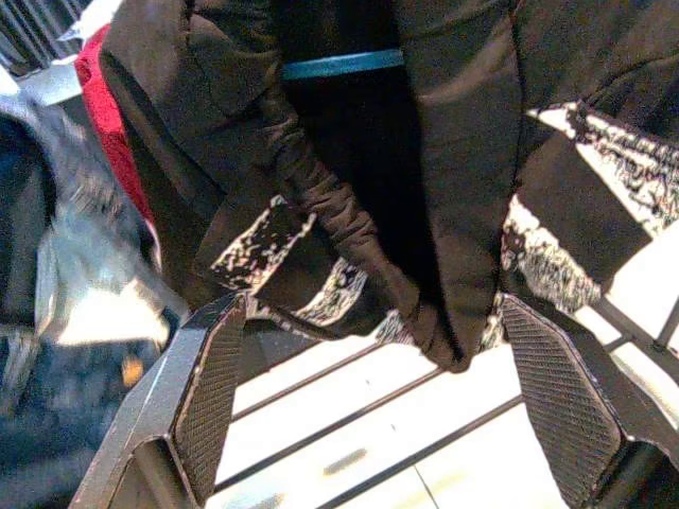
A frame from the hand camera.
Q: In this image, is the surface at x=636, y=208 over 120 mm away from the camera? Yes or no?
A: yes
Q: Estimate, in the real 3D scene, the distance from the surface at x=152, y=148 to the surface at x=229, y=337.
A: 172 mm
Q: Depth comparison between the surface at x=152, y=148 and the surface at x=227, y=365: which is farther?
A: the surface at x=152, y=148
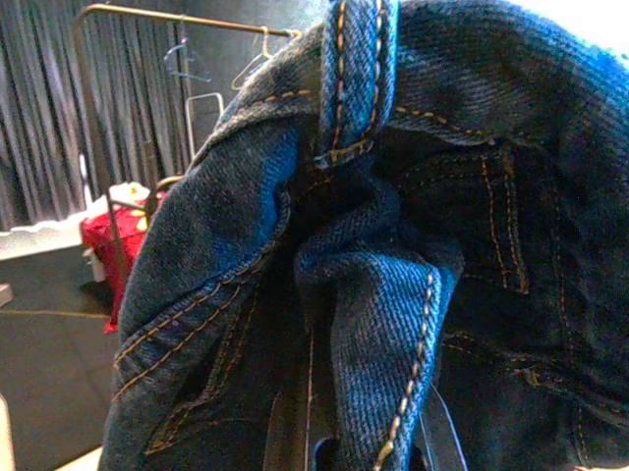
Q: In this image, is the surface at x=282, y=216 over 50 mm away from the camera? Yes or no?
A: yes
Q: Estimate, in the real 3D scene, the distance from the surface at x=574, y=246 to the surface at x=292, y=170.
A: 54 mm
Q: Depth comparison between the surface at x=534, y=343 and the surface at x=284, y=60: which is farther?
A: the surface at x=534, y=343
